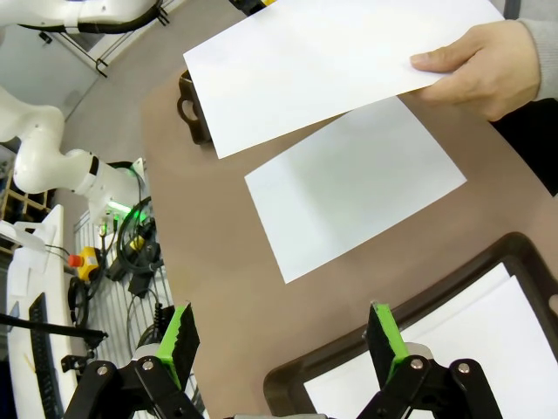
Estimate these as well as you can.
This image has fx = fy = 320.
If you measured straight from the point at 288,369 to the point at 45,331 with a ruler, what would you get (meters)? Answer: 0.526
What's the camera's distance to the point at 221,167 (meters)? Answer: 0.578
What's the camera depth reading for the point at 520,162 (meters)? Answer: 0.351
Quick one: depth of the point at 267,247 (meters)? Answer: 0.475
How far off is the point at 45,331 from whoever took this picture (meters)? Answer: 0.501
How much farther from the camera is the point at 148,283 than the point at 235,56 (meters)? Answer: 0.442
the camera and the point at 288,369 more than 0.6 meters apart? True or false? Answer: false
